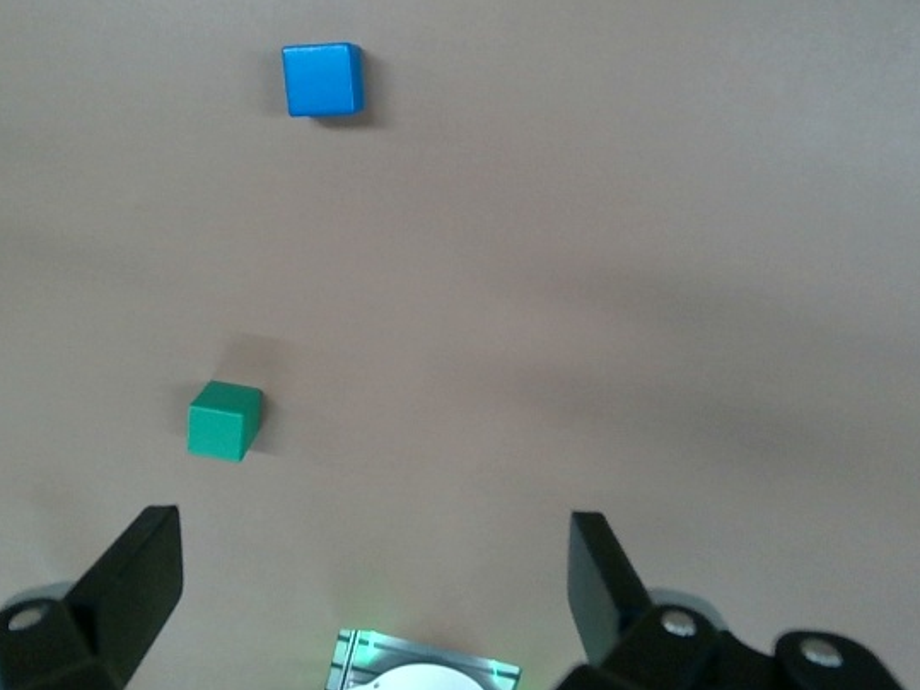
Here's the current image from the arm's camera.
Does the TCP fall short of the blue block after 20 cm along its heading? Write 1 for yes and 0 for no. -> 1
lateral delta fingertips to the blue block
Report lengths in cm. -> left 6.0 cm
